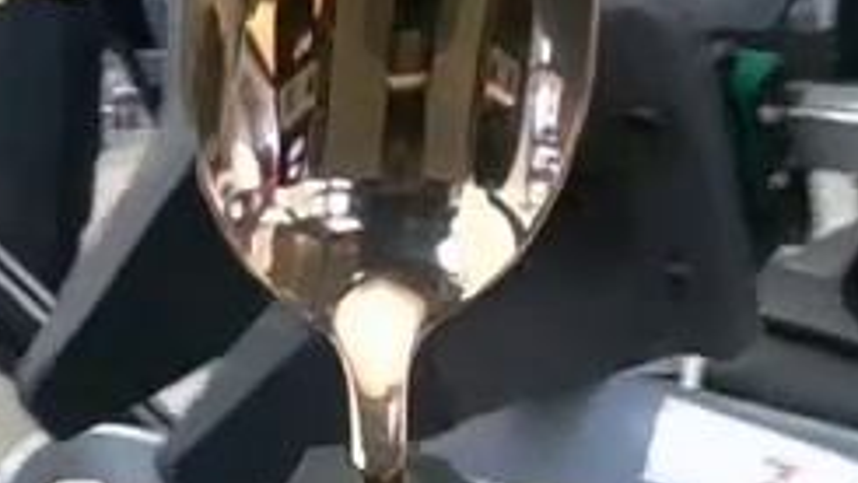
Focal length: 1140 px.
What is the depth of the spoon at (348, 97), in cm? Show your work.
Real span ~ 3.7 cm
Edges: (188, 86), (582, 113)
Span in pixels = sqrt((582 - 188)**2 + (113 - 86)**2) = 395 px
Depth = focal length * real span / span in pixels = 1140 * 3.7 / 395 = 10.7 cm
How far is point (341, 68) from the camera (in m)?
0.105
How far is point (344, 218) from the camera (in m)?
0.107
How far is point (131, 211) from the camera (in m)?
0.162
